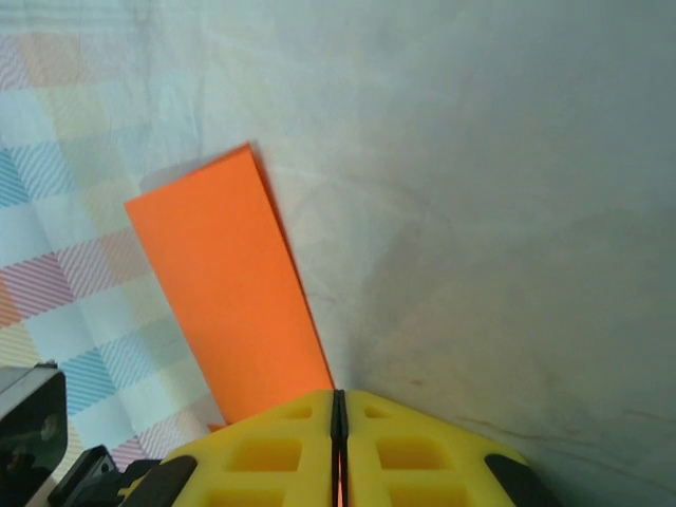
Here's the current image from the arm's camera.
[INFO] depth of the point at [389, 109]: 5.8 cm
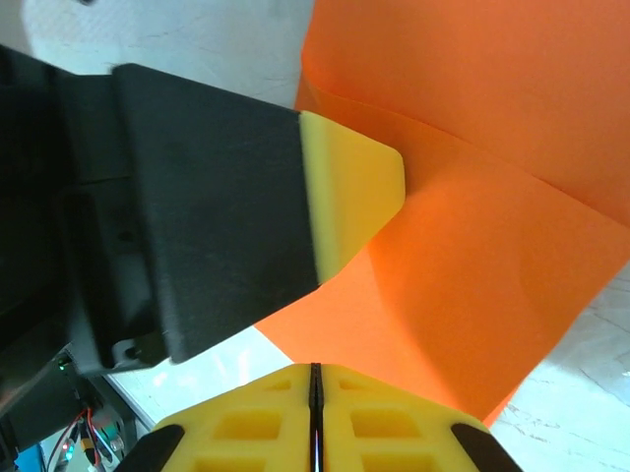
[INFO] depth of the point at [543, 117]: 8.2 cm
